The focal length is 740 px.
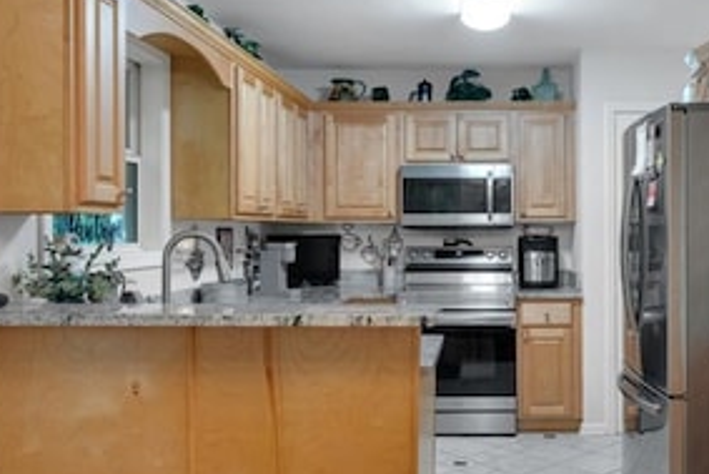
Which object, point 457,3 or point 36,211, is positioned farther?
point 457,3

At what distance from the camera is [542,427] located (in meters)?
4.70

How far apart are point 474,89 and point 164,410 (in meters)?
3.33

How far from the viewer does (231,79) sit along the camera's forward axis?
147 inches

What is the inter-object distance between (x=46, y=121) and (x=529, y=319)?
10.5ft

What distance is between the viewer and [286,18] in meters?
4.13

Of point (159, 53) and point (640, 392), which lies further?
point (159, 53)

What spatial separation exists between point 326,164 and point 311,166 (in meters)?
0.10

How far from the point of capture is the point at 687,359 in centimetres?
262

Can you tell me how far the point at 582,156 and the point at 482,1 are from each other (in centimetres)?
164

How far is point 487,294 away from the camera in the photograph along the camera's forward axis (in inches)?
197

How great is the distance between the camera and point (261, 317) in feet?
6.86

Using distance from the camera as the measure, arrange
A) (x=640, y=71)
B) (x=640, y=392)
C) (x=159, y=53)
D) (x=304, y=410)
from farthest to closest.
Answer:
(x=640, y=71), (x=159, y=53), (x=640, y=392), (x=304, y=410)

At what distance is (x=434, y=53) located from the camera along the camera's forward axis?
15.8ft

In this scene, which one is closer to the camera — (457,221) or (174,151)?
(174,151)

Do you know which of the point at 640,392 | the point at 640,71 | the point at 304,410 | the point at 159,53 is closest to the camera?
the point at 304,410

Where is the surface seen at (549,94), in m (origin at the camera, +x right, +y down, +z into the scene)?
(1.34, -0.97, 4.89)

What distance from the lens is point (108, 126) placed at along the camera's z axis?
2519 mm

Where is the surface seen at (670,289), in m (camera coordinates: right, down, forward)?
(1.18, 0.20, 2.62)

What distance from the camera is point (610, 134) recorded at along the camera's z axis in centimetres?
457

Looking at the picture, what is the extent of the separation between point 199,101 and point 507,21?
5.37 ft

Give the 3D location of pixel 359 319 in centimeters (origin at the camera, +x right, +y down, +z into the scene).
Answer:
(3, 22, 204)

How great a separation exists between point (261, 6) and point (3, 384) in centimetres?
227
